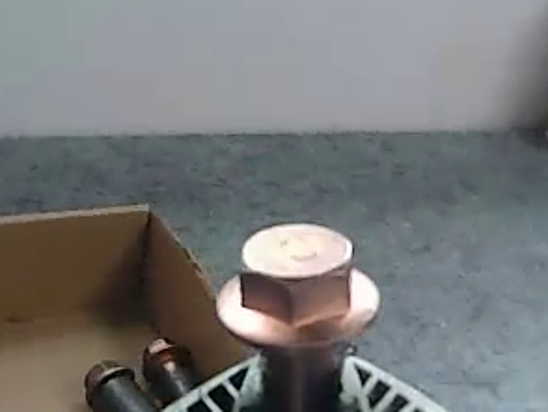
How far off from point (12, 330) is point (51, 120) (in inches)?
7.09

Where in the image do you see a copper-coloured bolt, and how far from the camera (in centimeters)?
(297, 301), 10.8 centimeters

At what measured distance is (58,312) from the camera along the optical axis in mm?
365

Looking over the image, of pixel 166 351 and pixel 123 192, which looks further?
pixel 123 192

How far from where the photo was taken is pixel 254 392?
120 millimetres

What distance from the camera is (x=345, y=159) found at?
539 millimetres

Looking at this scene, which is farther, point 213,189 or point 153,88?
point 153,88

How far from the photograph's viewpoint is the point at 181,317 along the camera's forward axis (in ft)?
1.164

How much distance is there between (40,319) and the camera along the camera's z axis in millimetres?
360

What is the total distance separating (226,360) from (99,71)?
0.756 feet

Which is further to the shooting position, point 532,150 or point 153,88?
point 532,150

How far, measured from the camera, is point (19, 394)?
0.323m

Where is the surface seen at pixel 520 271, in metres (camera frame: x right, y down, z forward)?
(0.138, 0.036, 0.461)

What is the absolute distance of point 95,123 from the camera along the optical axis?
1.682 ft

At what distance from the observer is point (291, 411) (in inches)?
4.49

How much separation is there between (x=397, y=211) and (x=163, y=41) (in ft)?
0.553

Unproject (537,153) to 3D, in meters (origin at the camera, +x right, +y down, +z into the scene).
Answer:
(0.191, -0.038, 0.601)

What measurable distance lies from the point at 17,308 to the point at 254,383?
0.836ft
